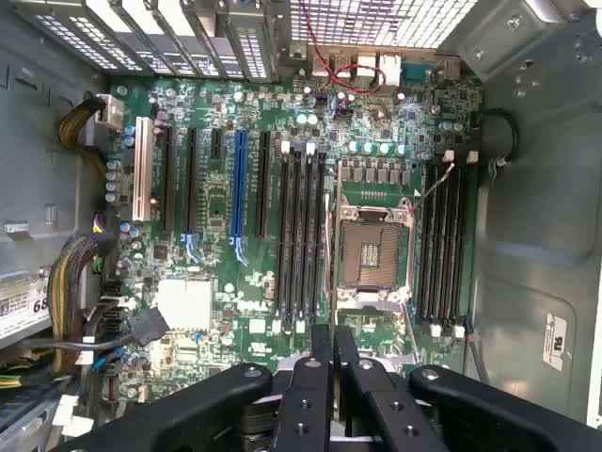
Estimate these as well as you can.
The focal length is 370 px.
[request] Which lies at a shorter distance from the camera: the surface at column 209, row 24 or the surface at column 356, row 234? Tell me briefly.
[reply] That's the surface at column 209, row 24.
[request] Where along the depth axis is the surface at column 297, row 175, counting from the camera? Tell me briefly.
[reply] About 31.4 cm.
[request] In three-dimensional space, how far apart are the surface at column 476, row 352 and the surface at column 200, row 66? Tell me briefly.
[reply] My estimate is 33.3 cm.
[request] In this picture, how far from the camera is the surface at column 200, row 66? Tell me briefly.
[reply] Estimated at 30.1 cm.
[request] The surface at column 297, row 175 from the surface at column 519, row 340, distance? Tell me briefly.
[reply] It's about 20.7 cm.
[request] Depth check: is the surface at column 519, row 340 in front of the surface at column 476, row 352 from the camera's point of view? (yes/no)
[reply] yes
